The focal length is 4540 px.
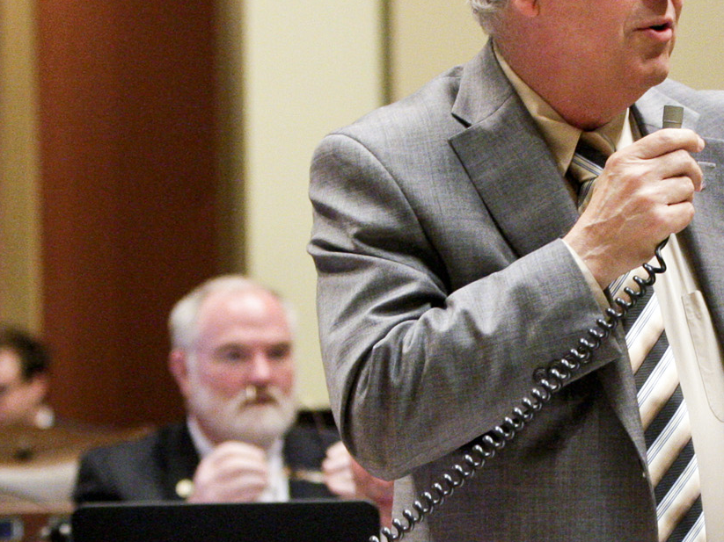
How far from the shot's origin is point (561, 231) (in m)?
4.38

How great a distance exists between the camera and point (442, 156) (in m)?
4.41

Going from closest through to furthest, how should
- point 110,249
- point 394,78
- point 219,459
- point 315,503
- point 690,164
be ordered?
point 690,164 < point 315,503 < point 219,459 < point 394,78 < point 110,249

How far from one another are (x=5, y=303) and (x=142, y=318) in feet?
2.05

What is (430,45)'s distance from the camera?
599 inches

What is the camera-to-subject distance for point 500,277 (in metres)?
4.07

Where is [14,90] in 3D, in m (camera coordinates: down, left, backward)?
(-0.76, 1.45, -19.06)

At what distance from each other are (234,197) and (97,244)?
7.46 ft

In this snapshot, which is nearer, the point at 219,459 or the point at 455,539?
the point at 455,539

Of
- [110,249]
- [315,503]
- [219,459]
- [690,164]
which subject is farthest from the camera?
[110,249]

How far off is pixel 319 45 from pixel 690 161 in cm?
1140

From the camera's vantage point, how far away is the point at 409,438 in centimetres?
408

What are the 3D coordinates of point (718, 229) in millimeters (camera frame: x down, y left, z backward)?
(-41, -349, -4446)

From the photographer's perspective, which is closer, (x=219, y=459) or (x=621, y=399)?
(x=621, y=399)

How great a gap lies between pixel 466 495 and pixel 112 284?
47.6 ft

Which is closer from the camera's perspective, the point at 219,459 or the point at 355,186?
the point at 355,186

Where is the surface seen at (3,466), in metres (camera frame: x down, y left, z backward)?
(0.54, 1.00, -12.70)

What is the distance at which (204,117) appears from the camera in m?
18.7

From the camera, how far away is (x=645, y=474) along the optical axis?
421 centimetres

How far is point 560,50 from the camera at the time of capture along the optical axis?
4.40 meters

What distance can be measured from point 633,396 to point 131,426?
14054 millimetres

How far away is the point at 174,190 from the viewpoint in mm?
18619

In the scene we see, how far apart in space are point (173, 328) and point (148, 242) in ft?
24.1
